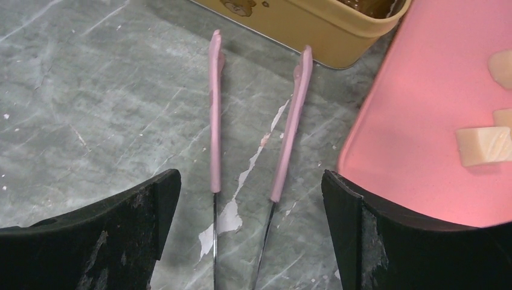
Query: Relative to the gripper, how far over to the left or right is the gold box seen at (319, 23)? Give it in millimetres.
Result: right: 39 mm
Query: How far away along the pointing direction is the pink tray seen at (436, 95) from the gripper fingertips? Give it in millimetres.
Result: ~66 mm
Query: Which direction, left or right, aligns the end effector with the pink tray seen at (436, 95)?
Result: right
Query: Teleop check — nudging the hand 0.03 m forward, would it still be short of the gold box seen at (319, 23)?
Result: yes
